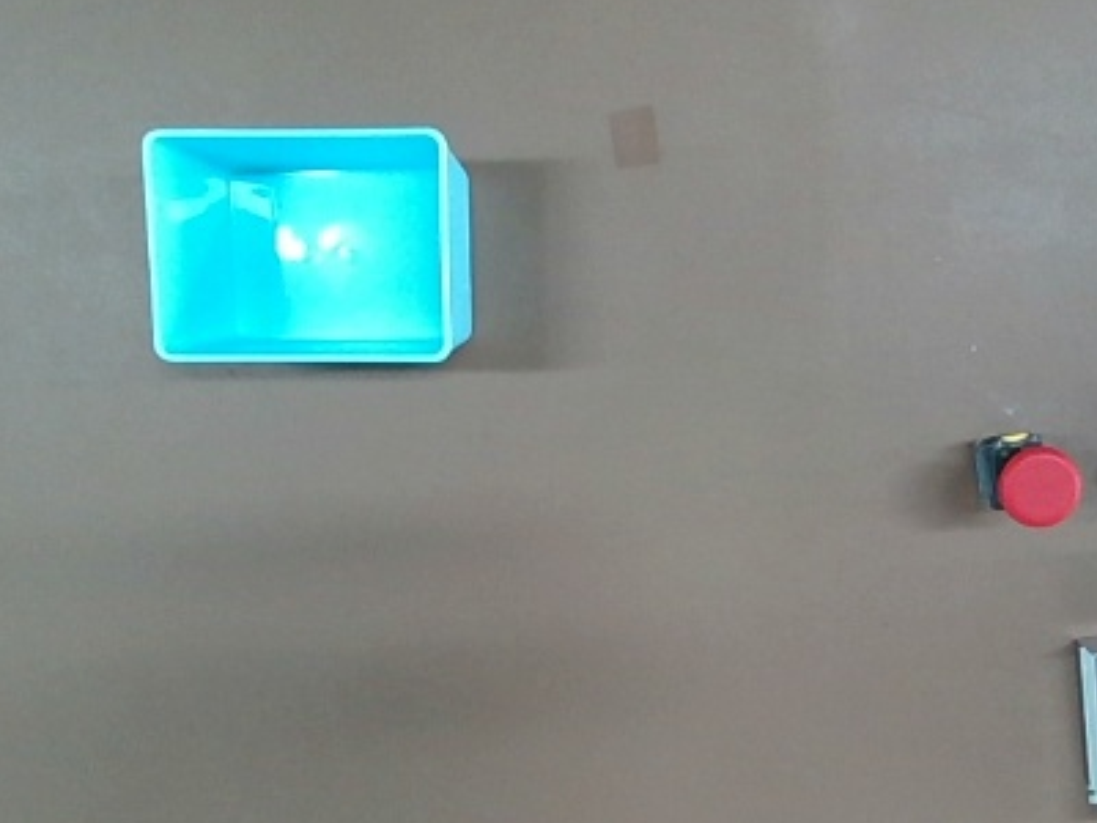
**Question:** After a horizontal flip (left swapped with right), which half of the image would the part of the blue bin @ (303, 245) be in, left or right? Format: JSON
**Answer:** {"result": "right"}

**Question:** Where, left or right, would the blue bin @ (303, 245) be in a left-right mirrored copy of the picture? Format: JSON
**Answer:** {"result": "right"}

